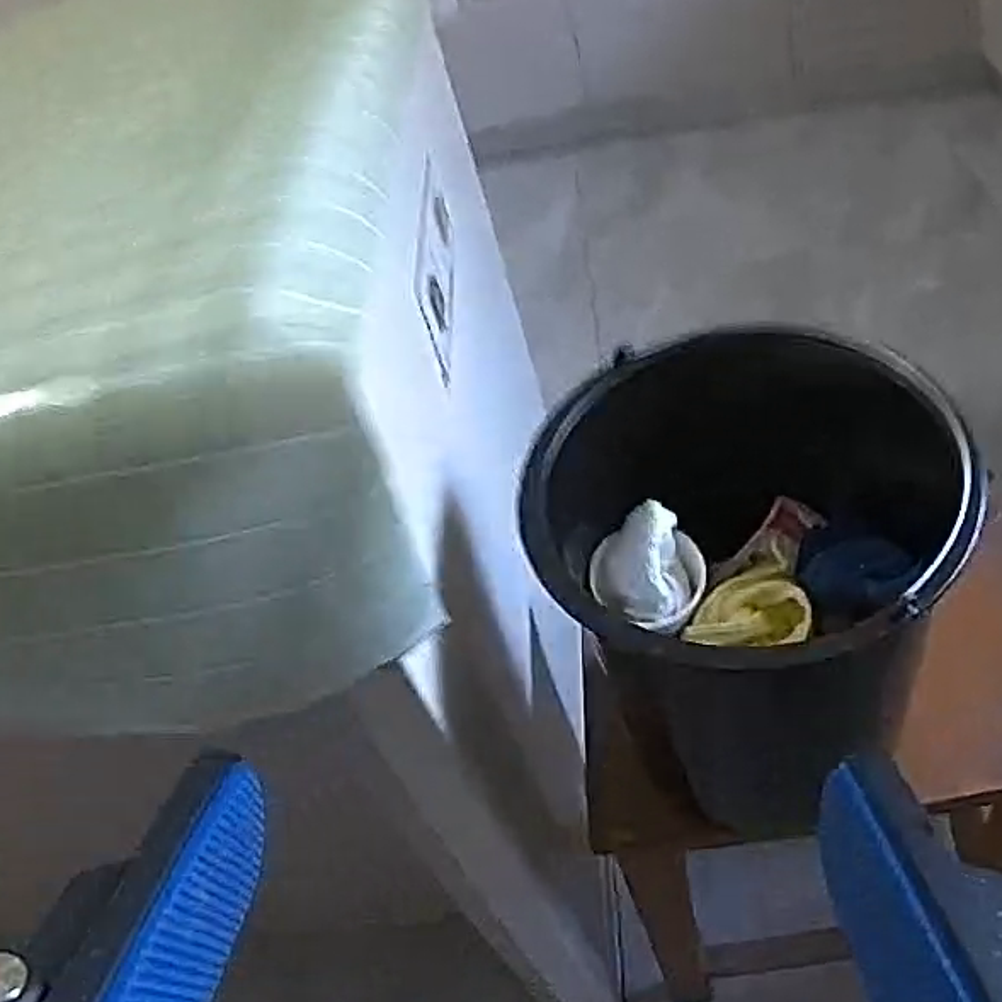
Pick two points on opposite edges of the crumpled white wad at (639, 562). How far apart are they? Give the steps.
True size ≈ 6.4 cm
Edges: (610, 533), (690, 612)
Size in the image = √((690 - 610)² + (612 - 533)²) = 112 px
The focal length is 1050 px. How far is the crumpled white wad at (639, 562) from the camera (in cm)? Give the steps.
Depth = focal length × true size / size in the image = 1050 × 6.4 / 112 = 60.0 cm
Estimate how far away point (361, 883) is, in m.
1.016
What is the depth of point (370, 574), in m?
0.402
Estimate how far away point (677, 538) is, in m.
0.611
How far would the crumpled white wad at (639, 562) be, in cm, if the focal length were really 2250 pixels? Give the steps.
Depth = focal length × true size / size in the image = 2250 × 6.4 / 112 = 128.6 cm
